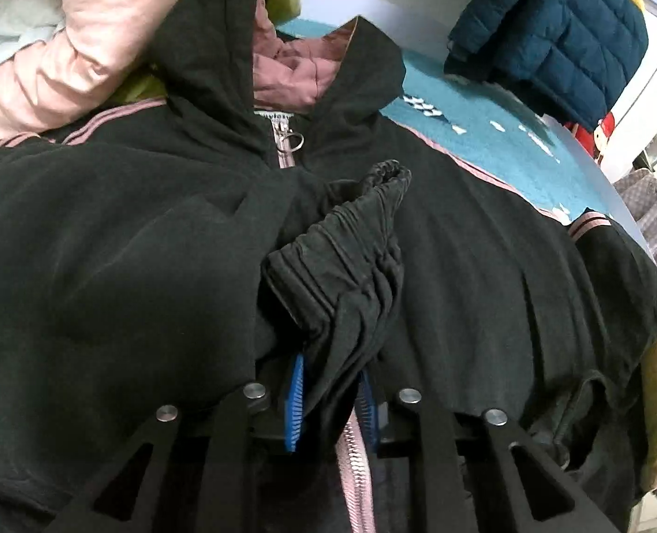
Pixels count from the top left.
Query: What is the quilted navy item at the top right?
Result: A puffer garment
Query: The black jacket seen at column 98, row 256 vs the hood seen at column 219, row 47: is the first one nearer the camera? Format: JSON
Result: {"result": true}
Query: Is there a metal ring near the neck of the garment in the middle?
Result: Yes, there is.
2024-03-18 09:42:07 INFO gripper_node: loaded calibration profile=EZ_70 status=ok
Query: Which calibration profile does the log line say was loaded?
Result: The log line says the calibration profile EZ_70 was loaded.
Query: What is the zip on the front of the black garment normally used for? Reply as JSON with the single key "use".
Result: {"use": "opening and closing the front of the garment"}
